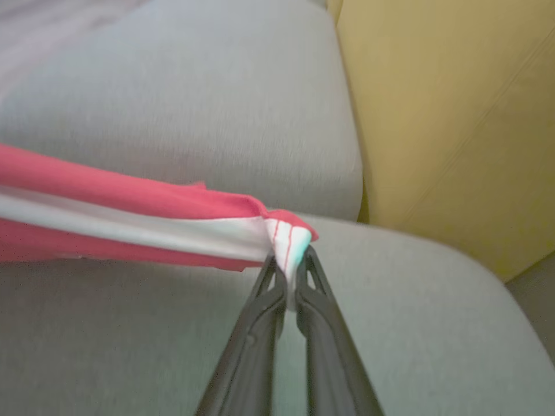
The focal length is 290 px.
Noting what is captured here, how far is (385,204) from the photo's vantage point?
46.4 centimetres

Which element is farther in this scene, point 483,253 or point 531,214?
point 483,253

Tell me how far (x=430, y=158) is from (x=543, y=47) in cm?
15.6

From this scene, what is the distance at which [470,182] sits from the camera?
0.363m

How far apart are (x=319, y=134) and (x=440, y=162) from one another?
0.172 metres

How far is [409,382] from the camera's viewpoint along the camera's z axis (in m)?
0.184

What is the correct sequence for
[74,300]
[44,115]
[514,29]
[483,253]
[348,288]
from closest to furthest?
[74,300]
[348,288]
[514,29]
[44,115]
[483,253]

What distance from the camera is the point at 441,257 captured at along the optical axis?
294mm

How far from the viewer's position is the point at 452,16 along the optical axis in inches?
14.80

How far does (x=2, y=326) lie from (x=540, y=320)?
0.691 meters

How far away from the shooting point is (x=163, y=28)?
54.5 centimetres

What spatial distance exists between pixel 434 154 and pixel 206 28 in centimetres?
48.4

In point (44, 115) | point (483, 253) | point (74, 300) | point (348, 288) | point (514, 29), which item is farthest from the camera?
point (483, 253)

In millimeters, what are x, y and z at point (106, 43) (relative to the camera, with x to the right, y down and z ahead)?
(-273, -263, 477)

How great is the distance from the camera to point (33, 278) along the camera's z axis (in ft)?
0.598

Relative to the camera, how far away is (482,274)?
29.5 cm

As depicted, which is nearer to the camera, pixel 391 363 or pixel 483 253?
pixel 391 363

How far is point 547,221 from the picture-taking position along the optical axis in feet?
1.287

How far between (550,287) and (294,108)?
0.524m

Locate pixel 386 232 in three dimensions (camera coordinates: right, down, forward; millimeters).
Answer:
(119, 27, 306)

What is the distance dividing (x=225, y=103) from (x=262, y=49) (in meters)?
0.212

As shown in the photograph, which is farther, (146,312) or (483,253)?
(483,253)

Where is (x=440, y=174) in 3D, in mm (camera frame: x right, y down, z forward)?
(219, -45, 377)
